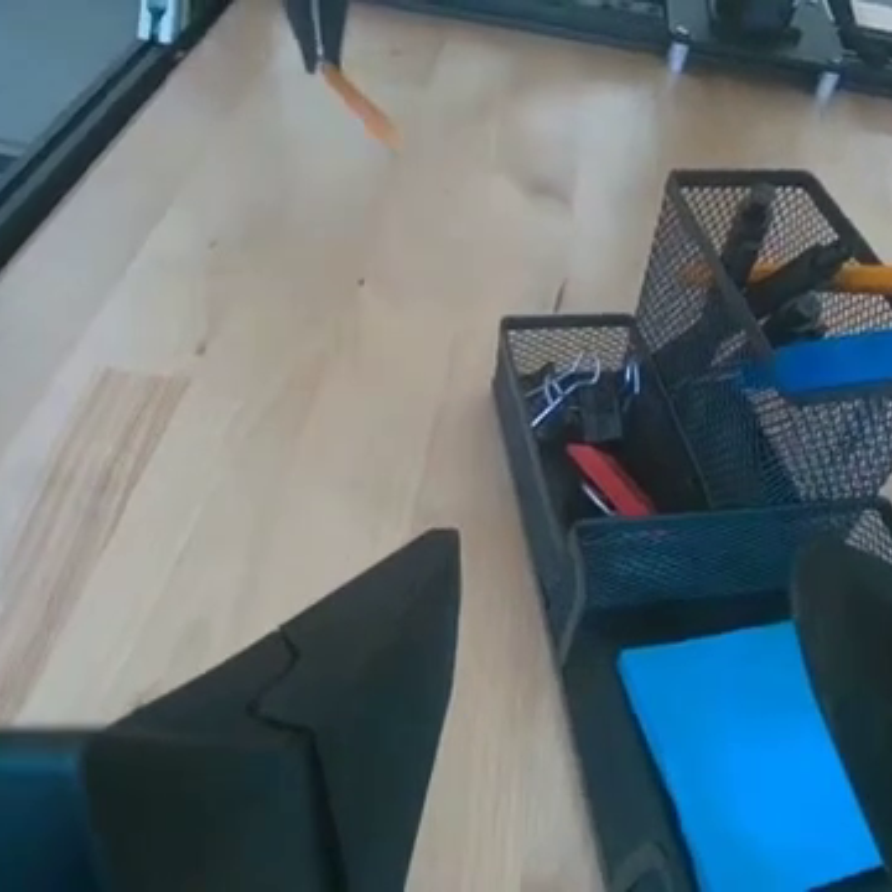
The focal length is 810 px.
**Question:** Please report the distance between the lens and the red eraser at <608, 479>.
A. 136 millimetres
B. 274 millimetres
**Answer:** B

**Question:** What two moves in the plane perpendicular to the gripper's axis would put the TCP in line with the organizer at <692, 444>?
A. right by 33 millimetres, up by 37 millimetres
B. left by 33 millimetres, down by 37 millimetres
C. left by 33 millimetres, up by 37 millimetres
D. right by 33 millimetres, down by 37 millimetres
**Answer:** D

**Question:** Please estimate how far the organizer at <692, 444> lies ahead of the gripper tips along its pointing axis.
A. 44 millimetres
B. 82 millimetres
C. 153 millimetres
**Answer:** C

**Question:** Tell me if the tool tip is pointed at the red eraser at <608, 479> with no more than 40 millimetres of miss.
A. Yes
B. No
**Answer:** B

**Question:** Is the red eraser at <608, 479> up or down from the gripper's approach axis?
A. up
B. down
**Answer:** B

